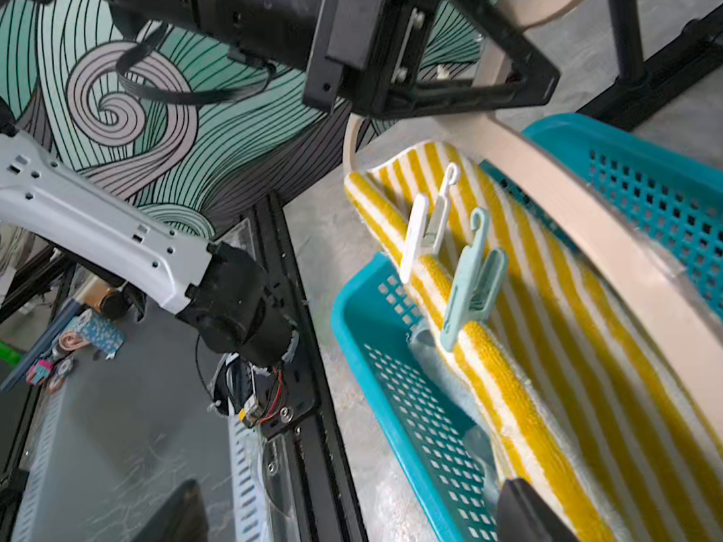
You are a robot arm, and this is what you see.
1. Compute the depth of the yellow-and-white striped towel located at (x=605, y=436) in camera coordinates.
Looks like 217 mm.
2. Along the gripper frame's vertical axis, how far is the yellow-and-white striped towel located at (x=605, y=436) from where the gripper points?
It's 84 mm down in the gripper's frame.
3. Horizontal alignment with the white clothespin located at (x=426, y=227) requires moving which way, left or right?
From what I can see, right.
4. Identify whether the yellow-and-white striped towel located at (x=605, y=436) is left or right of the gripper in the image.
Looks like right.
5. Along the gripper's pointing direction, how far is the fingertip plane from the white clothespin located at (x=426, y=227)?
173 mm along the approach axis.
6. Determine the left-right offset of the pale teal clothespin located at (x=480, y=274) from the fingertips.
My estimate is 63 mm right.
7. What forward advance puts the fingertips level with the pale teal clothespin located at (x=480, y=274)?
About 121 mm.
